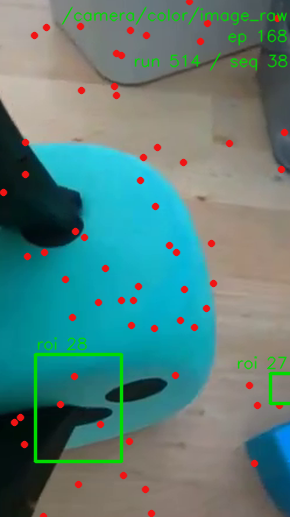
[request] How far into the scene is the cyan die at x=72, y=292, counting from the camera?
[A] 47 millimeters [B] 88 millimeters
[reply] [B] 88 millimeters
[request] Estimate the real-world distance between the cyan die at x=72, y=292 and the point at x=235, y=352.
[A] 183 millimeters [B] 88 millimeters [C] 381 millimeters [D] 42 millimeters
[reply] [B] 88 millimeters
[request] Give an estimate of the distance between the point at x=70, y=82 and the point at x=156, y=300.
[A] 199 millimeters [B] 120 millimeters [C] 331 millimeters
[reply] [A] 199 millimeters
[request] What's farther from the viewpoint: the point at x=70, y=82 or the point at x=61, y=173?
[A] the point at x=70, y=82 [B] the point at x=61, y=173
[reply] [A] the point at x=70, y=82
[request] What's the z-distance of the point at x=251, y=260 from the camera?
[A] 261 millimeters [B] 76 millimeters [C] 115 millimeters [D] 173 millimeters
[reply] [D] 173 millimeters
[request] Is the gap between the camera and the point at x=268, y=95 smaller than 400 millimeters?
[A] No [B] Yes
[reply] [B] Yes
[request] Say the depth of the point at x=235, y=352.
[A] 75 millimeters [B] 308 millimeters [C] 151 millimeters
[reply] [C] 151 millimeters
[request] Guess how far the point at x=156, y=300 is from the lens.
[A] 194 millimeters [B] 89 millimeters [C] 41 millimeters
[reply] [B] 89 millimeters
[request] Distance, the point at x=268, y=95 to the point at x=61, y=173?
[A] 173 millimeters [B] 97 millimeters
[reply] [A] 173 millimeters
